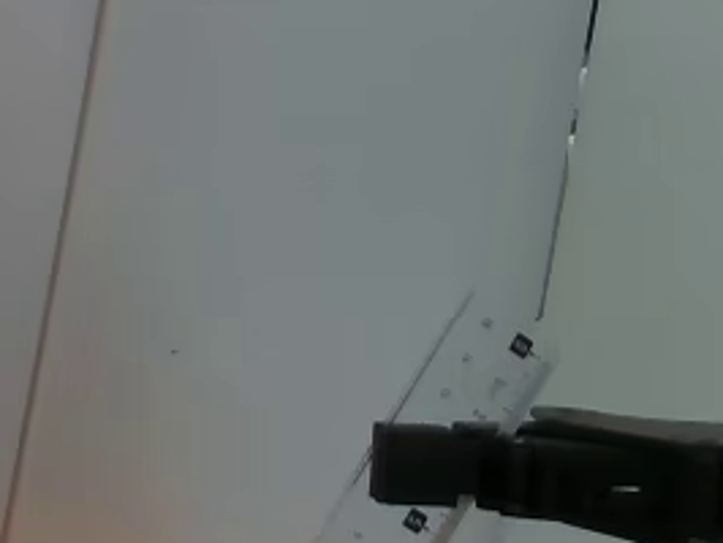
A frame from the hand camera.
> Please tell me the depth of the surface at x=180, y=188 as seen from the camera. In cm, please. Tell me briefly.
The estimated depth of the surface at x=180, y=188 from the camera is 65.2cm.
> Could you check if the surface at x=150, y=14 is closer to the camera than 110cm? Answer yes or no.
Yes
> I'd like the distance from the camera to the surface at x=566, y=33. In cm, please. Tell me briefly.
In camera coordinates, the surface at x=566, y=33 has a depth of 93.0cm.
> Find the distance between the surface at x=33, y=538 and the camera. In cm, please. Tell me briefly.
The camera is separated from the surface at x=33, y=538 by 60.9cm.
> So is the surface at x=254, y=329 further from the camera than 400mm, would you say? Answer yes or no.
Yes
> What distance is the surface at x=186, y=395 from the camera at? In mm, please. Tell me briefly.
The surface at x=186, y=395 is at a depth of 675mm.
